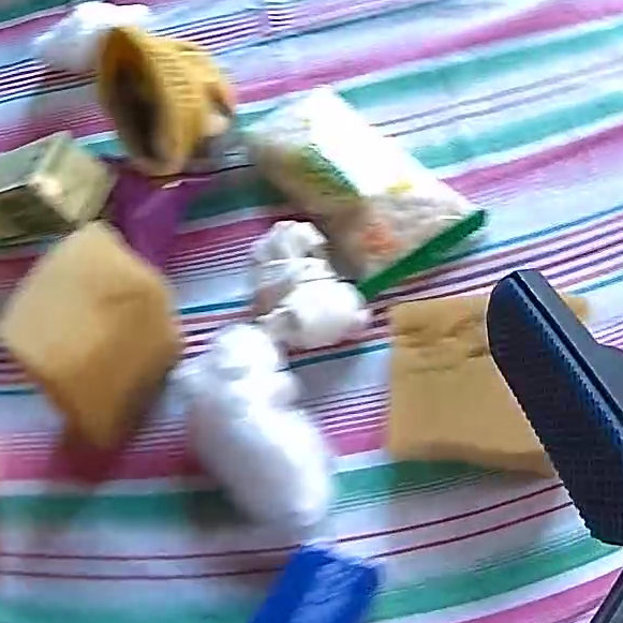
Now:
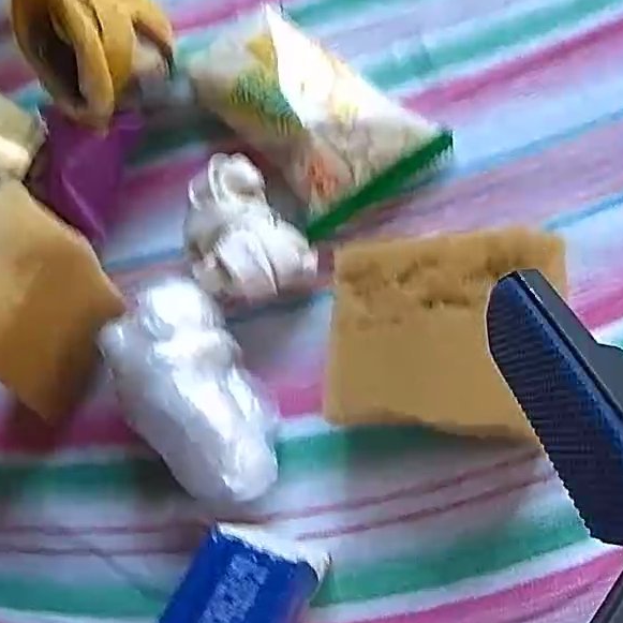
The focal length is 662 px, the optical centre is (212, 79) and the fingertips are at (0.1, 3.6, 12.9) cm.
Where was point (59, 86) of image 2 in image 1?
[133, 142]
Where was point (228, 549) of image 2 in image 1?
[314, 562]
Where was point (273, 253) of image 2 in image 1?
[335, 307]
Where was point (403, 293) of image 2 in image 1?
[454, 345]
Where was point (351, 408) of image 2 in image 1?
[409, 443]
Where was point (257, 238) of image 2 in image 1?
[320, 293]
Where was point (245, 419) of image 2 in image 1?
[308, 453]
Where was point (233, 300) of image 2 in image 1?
[294, 347]
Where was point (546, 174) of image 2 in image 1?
[567, 251]
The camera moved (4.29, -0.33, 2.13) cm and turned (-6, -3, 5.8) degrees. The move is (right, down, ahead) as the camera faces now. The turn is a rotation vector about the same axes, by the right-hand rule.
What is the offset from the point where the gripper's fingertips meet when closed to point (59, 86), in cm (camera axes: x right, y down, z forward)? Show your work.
Match in image 1: (133, 142)
Lens distortion: small
Without the rotation = (133, 142) rotated by (6, 3, -5.8) degrees = (171, 78)
Shift in x = 171 - 59 = 112 px
Pixels from centre = 171 - 212 = -41 px
Depth = (focal length * move right - pixels from centre * move ahead) / shift = (662 * 4.29 - (-41) * 2.13) / 112 = (2839.98 - (-87.33)) / 112 = 2927.31 / 112 = 26.1 cm
Right of the camera = (x - centre x) * depth / focal length = (59 - 212) * 26.1 / 662 = -6.0 cm
Down from the camera = (y - centre y) * depth / focal length = (86 - 79) * 26.1 / 662 = 0.3 cm
Offset = (right, down, depth) - fingertips = (-6.0, 0.3, 26.1) - (0.1, 3.6, 12.9) = (-6.1, -3.3, 13.2) cm
If I closed now, would that point be between the fingertips? no
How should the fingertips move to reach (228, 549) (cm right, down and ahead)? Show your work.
Match in image 1: (314, 562)
Lens distortion: too large to triangulate
Depth by eye ≈ 12.6 cm
Right of the camera ≈ 0.4 cm
Down from the camera ≈ 11.0 cm
Offset = (right, down, depth) - fingertips = (0.4, 11.0, 12.6) - (0.1, 3.6, 12.9) = (0.3, 7.4, -0.3) cm
If I closed now, would that point be between the fingertips? no
